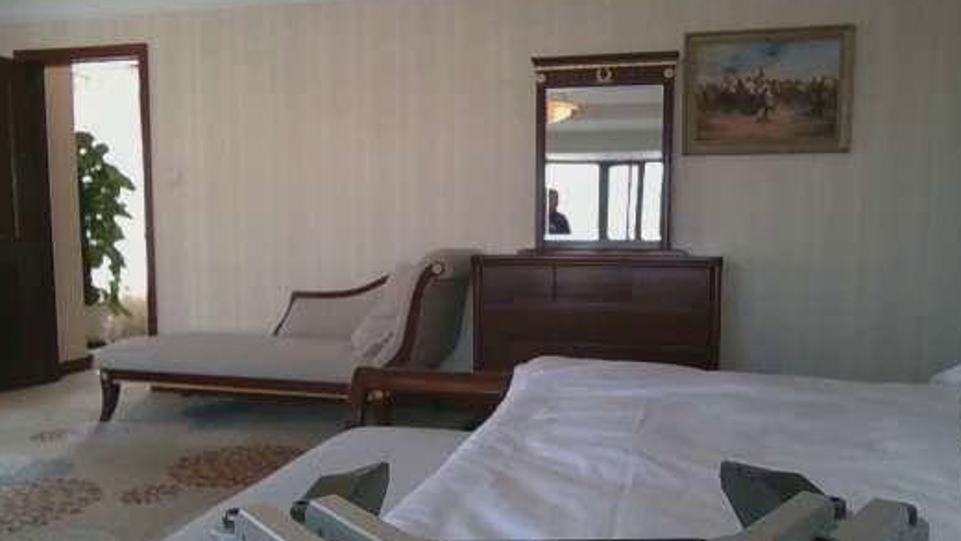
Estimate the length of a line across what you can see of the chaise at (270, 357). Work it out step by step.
Physical size ≈ 191.0 cm
Edge pixels: (102, 405), (463, 303)
Size in pixels = √((463 − 102)² + (405 − 303)²) = 375 px
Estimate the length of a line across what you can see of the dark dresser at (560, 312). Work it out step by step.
Physical size ≈ 113.0 cm
Edge pixels: (474, 312), (719, 312)
Size in pixels = 719 − 474 = 245 px
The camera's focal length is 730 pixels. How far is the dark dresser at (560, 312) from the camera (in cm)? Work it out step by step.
Depth = focal length × physical size ÷ size in pixels = 730 × 113.0 ÷ 245 = 336.7 cm
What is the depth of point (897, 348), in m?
3.54
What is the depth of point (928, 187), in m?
3.44
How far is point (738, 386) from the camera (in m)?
1.57
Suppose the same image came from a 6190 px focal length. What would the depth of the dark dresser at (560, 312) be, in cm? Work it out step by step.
Depth = focal length × physical size ÷ size in pixels = 6190 × 113.0 ÷ 245 = 2855.0 cm
